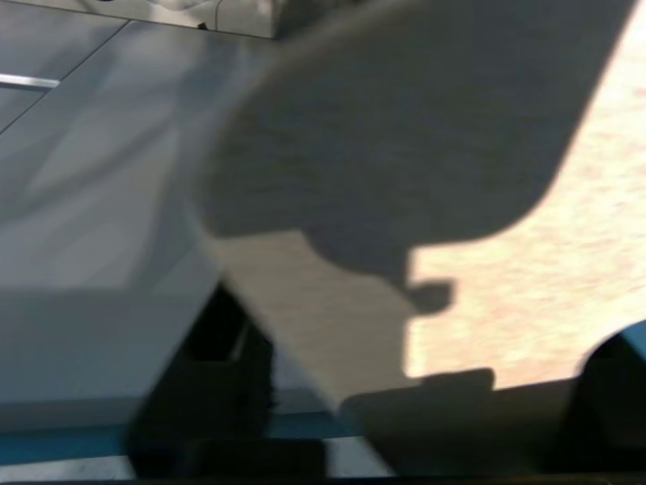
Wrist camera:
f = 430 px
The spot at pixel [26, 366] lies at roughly 173 mm from the camera.
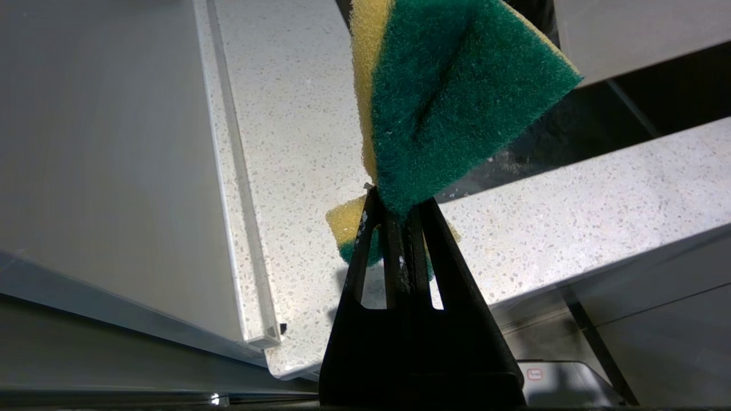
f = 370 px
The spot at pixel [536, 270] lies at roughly 319 mm from the camera.
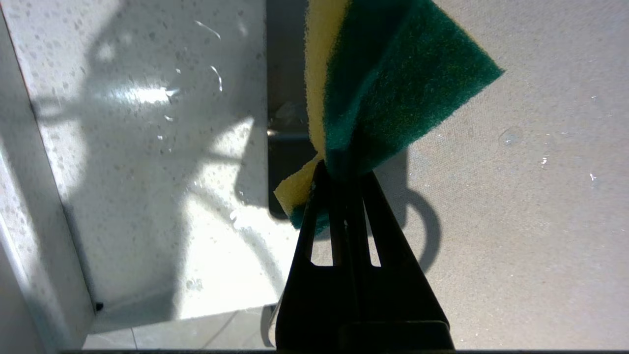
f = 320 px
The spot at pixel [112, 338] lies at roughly 305 mm from the camera.
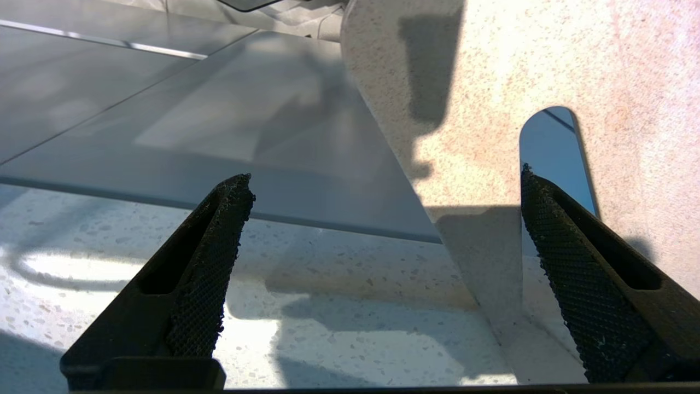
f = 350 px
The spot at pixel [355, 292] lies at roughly 145 mm from the camera.
